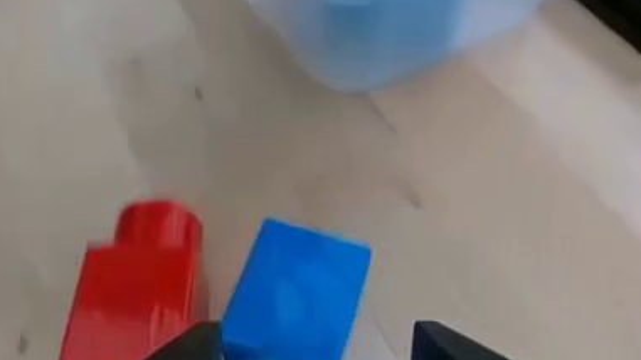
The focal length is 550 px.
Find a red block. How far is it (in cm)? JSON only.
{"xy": [128, 295], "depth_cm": 14.4}
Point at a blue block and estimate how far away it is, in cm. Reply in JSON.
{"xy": [296, 322], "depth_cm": 13.7}
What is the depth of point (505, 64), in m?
0.224
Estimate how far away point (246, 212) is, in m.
0.193
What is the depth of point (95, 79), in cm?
23.3
